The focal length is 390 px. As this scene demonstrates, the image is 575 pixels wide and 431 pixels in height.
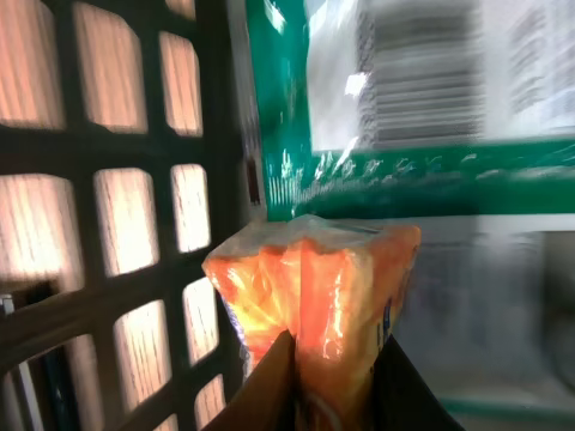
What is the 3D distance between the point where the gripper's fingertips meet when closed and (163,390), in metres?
0.043

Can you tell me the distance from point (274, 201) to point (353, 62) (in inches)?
1.73

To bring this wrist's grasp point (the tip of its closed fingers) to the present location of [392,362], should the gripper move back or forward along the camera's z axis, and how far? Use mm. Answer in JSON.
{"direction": "back", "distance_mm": 20}

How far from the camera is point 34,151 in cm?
7.8

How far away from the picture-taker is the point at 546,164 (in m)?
0.088

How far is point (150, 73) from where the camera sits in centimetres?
9.7

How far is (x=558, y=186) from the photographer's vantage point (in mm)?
89

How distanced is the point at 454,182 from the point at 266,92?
5.7 cm

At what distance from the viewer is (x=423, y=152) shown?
3.85 inches

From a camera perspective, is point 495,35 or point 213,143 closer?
point 495,35

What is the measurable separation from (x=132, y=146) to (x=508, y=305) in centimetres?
10.3

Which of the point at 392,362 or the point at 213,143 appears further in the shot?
the point at 213,143

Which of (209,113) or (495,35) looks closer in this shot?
(495,35)

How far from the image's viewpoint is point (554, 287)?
0.307 feet

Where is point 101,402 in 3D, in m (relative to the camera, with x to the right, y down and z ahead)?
(-0.041, 0.041, 0.090)

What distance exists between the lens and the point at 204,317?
0.113 metres

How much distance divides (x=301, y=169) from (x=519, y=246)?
0.202 ft

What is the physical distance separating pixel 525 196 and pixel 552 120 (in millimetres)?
19

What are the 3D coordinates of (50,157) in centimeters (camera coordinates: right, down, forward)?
(-4.6, -1.1, 8.0)

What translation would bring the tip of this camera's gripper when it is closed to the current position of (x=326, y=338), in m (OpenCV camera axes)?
(-0.002, -0.010, -0.021)

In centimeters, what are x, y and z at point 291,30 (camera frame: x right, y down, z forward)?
(0.1, -5.0, 10.5)

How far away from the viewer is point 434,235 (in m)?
0.101

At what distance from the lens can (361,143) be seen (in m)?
0.103

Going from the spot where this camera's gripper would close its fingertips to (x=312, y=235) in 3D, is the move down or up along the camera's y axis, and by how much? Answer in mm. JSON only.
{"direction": "up", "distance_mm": 29}

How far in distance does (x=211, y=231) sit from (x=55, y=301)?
0.042 metres
